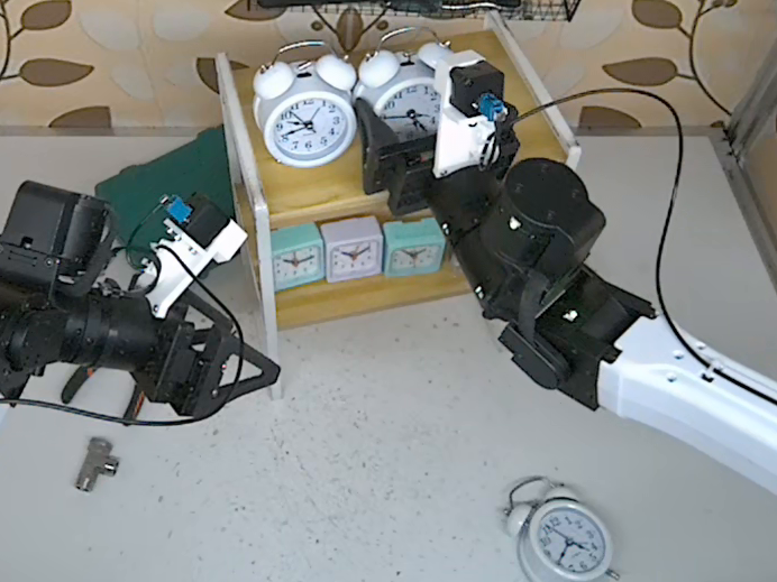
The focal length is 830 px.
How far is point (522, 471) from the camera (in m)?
0.910
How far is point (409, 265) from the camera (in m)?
0.867
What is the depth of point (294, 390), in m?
0.968
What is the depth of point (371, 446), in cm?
93.0
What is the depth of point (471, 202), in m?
0.620
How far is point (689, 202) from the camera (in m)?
1.158
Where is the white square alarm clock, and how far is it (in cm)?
(352, 248), 84.7 cm
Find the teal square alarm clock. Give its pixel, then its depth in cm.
(295, 250), 83.7 cm
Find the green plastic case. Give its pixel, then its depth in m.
(130, 199), 1.110 m
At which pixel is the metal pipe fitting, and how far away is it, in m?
(100, 459), 0.898 m
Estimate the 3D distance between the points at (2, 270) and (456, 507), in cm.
56.8
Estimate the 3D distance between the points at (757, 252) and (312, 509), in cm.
69.0
